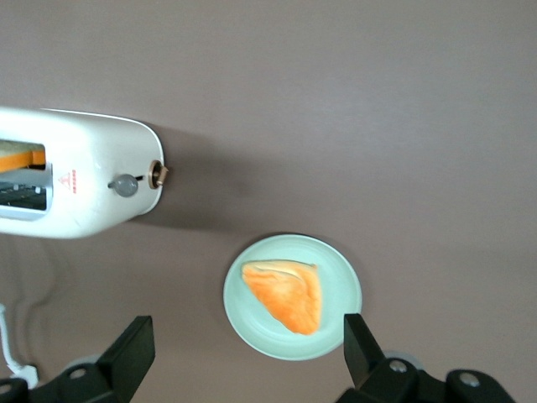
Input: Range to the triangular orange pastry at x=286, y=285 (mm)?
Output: Roughly 447 mm.
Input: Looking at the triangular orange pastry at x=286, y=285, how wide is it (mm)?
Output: Roughly 92 mm.
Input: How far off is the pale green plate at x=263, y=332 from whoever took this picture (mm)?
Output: Roughly 498 mm.
